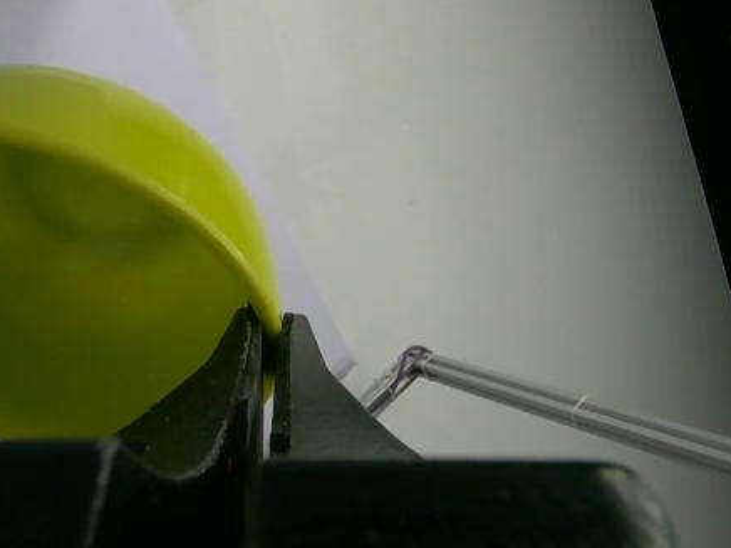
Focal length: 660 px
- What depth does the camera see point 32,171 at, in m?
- 0.175 metres
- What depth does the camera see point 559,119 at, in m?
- 1.394 metres
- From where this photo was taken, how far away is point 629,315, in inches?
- 64.8 inches
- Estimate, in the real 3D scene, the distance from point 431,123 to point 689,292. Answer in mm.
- 1053 millimetres
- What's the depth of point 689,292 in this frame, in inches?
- 72.2 inches
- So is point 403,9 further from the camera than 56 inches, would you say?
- no
